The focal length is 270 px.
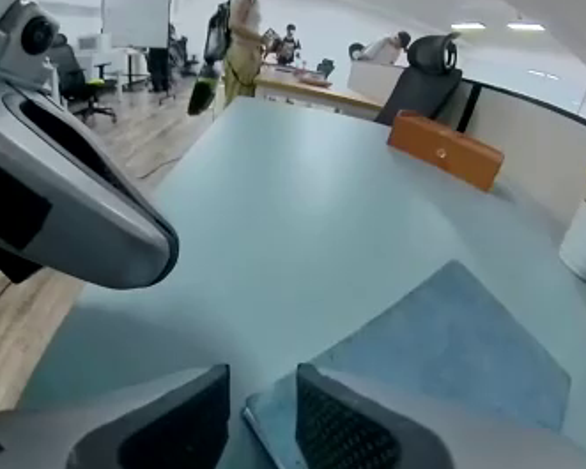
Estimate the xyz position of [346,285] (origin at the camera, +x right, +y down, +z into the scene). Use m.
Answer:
(0.039, 0.037, 0.191)

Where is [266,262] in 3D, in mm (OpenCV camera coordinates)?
(-19, 21, 192)

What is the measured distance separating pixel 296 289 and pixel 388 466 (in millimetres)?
129

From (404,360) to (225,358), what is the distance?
94 mm

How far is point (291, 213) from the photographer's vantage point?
25.4 centimetres

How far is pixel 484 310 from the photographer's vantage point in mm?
179

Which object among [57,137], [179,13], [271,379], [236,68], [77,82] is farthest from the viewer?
[179,13]

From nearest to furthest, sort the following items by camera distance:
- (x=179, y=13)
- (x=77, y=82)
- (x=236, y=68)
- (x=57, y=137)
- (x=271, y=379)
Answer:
(x=57, y=137) → (x=271, y=379) → (x=236, y=68) → (x=77, y=82) → (x=179, y=13)

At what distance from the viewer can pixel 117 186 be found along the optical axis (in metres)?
0.087

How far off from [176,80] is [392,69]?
4.077 meters

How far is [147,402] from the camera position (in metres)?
0.060

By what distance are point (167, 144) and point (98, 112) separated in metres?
1.181

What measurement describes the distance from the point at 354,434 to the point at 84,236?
0.099 meters

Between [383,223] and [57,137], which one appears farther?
[383,223]

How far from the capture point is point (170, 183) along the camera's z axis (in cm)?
25.5

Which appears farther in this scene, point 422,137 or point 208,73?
point 208,73

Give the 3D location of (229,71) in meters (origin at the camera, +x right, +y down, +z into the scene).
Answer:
(-0.412, -1.107, 1.602)

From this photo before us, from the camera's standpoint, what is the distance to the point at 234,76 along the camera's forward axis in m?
1.622

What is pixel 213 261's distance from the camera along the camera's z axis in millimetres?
181

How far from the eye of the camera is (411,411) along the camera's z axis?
6.6 cm

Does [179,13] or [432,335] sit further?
[179,13]

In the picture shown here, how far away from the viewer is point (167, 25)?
2.846 metres

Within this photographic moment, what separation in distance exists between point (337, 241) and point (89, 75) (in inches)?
143.64
